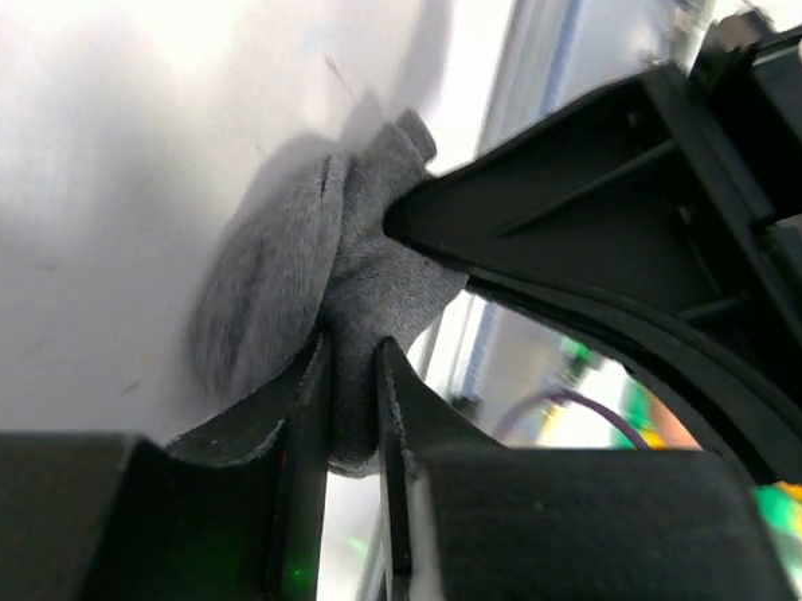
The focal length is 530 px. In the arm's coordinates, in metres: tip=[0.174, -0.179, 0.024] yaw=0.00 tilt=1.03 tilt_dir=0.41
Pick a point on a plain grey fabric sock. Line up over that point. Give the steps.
Plain grey fabric sock: pixel (312, 264)
Going straight down, the gripper lands at: (296, 319)
Gap right in the picture ≈ -0.005 m (as if seen from straight overhead; perspective puts the point's pixel right of the landing spot)
Gap up in the picture ≈ 0.025 m
Picture right, in the arm's axes = (cos(yaw), sin(yaw)) = (cos(0.00), sin(0.00)) = (1.000, 0.000)
Picture up, in the arm's axes = (-sin(yaw), cos(yaw)) = (0.000, 1.000)
Move = gap right * picture right + gap up * picture up = -0.005 * (1.000, 0.000) + 0.025 * (0.000, 1.000) = (-0.005, 0.025) m
New position = tip + move = (0.174, -0.179) + (-0.005, 0.025) = (0.169, -0.154) m
Distance to move = sqrt((-0.005)^2 + 0.025^2) = 0.025 m
Lined up to begin with (within 0.02 m)? 0.025 >= 0.02, so no
